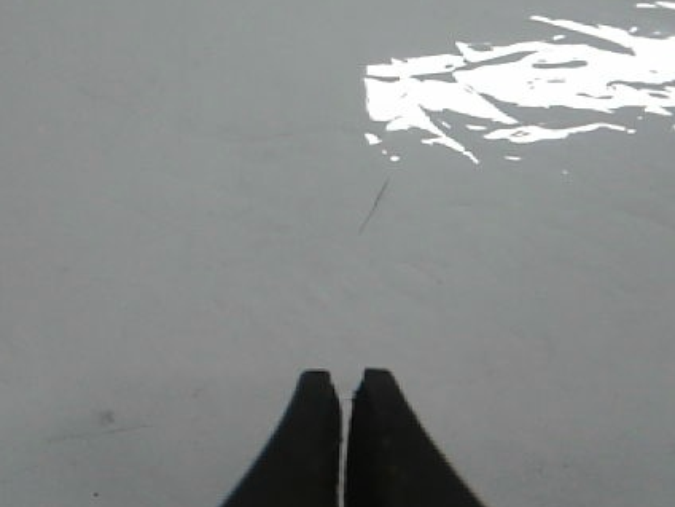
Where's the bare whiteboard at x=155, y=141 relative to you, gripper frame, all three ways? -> left 5.2 cm, up 1.0 cm, forward 11.9 cm
